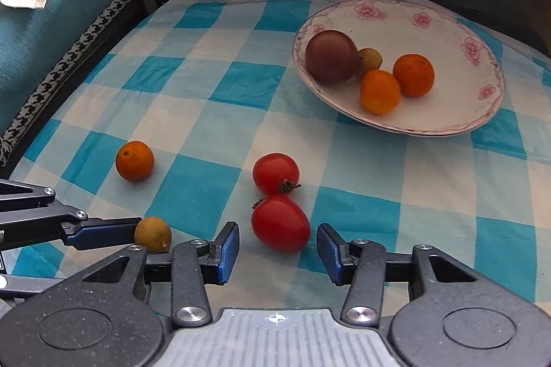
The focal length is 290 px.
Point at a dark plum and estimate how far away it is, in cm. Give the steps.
Pixel: (332, 57)
Edges: (314, 34), (347, 81)
Span in pixels = √((347 - 314)² + (81 - 34)²) = 57 px
True span ≈ 4.1 cm
Depth = focal length × true span / span in pixels = 290 × 4.1 / 57 = 20.9 cm
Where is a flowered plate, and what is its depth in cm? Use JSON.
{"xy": [468, 114], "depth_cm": 17.4}
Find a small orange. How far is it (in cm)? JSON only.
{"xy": [135, 160], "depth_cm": 18.6}
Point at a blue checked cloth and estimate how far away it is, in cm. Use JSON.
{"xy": [207, 103], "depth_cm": 23.7}
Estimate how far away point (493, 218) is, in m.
0.149
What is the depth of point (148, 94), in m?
0.252
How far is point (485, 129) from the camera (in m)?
0.187
